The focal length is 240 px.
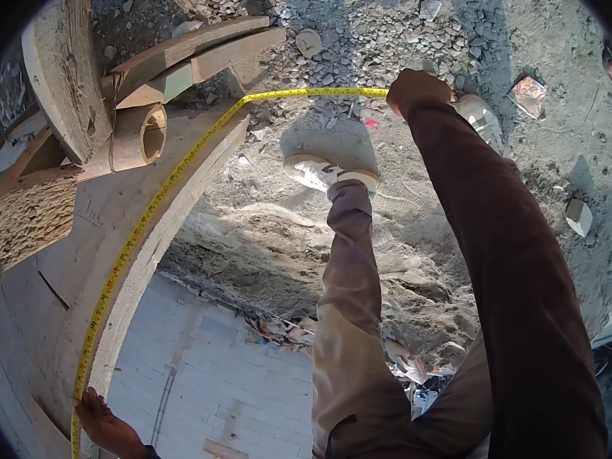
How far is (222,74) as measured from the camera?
1.804 feet

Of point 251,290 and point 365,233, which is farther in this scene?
point 251,290

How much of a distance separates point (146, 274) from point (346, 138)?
60.8 cm

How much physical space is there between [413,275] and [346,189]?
53.6 cm

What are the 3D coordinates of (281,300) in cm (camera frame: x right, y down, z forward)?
(-19.3, 54.7, 176.9)

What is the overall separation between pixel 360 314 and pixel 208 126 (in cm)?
60.0

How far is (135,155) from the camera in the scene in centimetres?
16.9

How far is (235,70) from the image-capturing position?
1.741 feet

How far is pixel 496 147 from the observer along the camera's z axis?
396 millimetres

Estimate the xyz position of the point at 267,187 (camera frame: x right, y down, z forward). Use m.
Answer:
(-0.138, -0.153, 0.831)

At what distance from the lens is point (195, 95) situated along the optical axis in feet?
1.92

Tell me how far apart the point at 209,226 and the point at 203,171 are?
2.347ft

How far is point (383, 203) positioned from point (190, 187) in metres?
0.56

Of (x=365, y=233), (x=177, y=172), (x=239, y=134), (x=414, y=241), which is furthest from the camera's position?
(x=414, y=241)

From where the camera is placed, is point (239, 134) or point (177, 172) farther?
point (239, 134)

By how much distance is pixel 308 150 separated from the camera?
2.222 feet

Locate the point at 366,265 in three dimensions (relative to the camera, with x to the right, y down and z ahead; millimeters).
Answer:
(131, 78, 495)

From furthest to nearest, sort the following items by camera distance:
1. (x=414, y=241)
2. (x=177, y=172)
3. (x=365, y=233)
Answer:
(x=414, y=241) → (x=365, y=233) → (x=177, y=172)

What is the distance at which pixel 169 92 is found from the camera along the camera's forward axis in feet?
0.70

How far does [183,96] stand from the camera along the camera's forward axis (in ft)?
1.87

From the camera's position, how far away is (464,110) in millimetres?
395

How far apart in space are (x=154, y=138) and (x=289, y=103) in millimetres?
460

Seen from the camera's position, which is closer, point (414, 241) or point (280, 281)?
point (414, 241)
